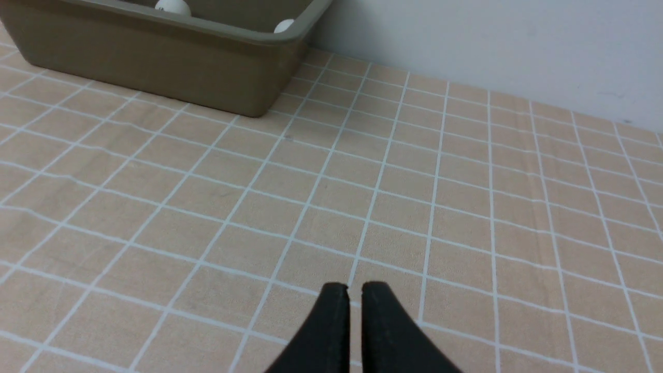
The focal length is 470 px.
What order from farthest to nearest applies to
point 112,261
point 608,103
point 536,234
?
point 608,103
point 536,234
point 112,261

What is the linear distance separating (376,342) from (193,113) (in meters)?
0.40

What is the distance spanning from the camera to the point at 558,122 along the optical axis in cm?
51.6

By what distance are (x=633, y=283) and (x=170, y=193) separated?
1.150ft

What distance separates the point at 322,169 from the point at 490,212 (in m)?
0.14

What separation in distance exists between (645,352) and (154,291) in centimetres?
31.2

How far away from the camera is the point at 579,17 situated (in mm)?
482

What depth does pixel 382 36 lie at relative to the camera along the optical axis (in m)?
0.56

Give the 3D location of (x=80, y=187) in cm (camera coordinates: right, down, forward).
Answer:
(-19.4, -0.6, 35.1)

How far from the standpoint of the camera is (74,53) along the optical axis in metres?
0.43

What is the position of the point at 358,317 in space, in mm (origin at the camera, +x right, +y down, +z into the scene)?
(10, 76, 293)

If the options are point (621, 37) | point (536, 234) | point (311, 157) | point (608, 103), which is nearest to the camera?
point (536, 234)

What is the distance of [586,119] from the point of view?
20.78 inches

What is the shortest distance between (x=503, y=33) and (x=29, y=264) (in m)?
0.48

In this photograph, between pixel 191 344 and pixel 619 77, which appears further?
pixel 619 77

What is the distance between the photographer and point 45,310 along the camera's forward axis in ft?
0.89

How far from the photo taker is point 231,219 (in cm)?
34.4

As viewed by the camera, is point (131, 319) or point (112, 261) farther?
point (112, 261)

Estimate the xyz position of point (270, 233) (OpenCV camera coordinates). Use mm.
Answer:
(-51, 28, 339)

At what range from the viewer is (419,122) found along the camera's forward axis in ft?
1.59

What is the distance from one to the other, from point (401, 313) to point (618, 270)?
12.79 inches

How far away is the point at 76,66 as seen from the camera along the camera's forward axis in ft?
1.47

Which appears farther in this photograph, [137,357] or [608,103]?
[608,103]
